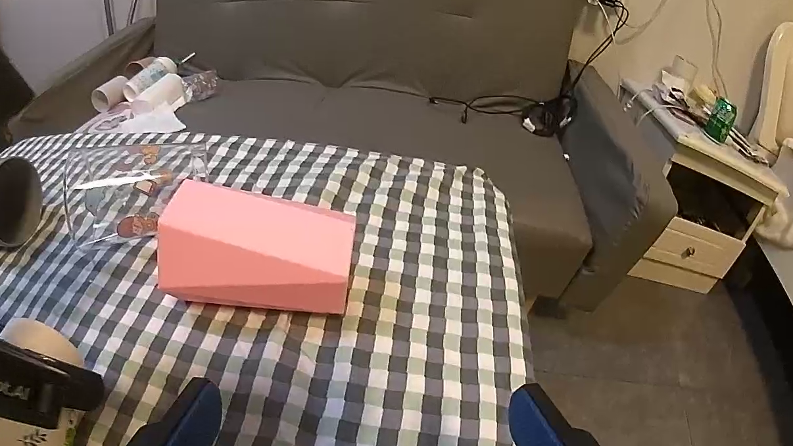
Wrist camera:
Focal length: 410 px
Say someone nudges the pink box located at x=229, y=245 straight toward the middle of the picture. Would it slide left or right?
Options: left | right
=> right
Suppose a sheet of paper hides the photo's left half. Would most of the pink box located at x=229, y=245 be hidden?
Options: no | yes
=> yes
